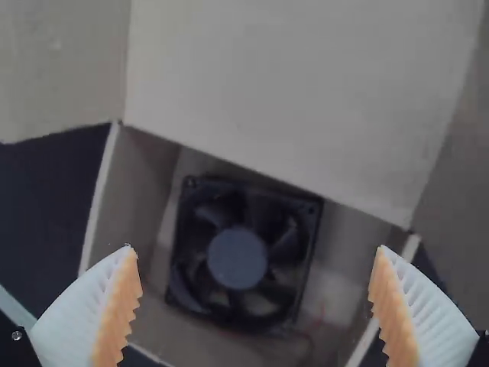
Question: Tell me how far into the scene the fan sits, measured from the camera. (Unit: inches) No need to be exact.
Answer: 11 inches

Question: Width of the fan please. (Unit: inches) No need to be exact.
Answer: 4 inches

Question: Please give distance of the fan at pixel (241, 260) from the lid at pixel (298, 92). (Unit: inches) No need to be exact.
Answer: 5 inches

Question: How far does the camera sit from the lid? (Unit: inches) No need to be exact.
Answer: 7 inches

